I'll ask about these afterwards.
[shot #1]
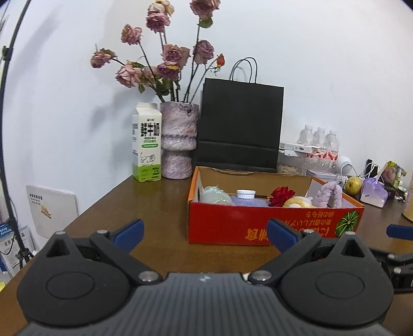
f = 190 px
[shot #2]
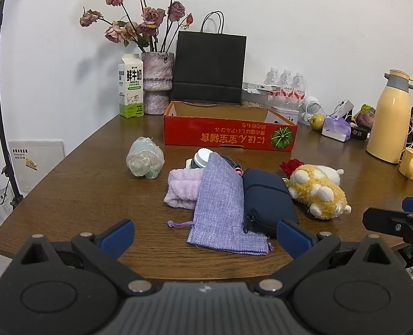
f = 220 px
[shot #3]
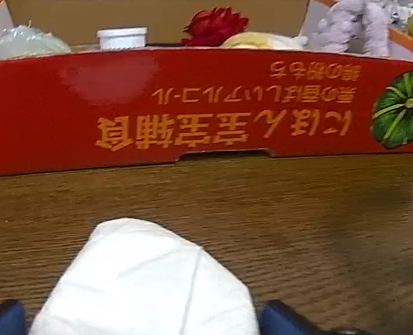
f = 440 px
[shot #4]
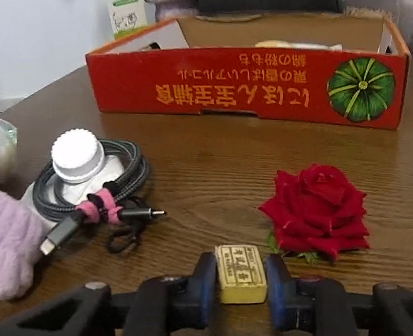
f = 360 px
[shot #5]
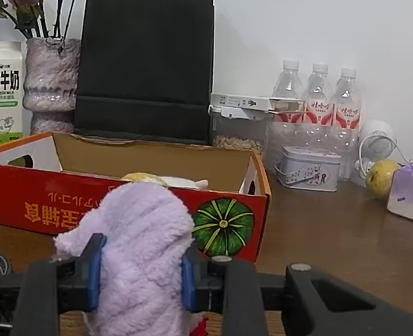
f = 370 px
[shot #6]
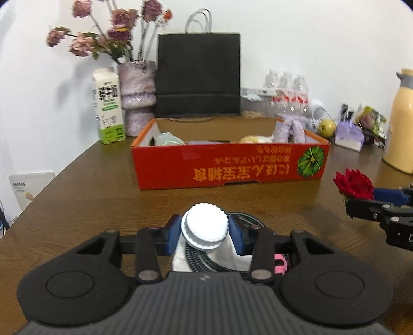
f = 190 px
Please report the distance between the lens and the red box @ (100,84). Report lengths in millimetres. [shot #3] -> I'd estimate 212 mm.
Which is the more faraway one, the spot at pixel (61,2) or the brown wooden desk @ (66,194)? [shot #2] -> The spot at pixel (61,2), by depth.
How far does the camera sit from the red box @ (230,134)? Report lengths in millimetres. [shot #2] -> Its depth is about 522 mm.
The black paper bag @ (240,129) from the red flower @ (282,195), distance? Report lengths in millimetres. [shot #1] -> It's about 279 mm.
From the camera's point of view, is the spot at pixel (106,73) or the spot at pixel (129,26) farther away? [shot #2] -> The spot at pixel (106,73) is further.
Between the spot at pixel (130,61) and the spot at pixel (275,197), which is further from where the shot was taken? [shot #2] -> I'd go with the spot at pixel (130,61).
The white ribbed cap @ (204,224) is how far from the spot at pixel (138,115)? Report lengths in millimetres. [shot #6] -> Somewhere around 511 mm.
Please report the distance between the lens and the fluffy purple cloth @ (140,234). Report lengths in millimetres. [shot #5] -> About 121 mm from the camera.
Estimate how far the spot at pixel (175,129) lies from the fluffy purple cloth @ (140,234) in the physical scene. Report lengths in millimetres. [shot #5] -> About 544 mm.
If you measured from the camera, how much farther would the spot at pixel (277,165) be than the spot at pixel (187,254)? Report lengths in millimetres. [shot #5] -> The spot at pixel (277,165) is 583 mm farther back.
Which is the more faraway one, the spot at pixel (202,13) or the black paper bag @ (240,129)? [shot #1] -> The black paper bag @ (240,129), it's more distant.
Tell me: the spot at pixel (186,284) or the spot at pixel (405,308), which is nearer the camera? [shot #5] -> Pretty sure it's the spot at pixel (186,284).
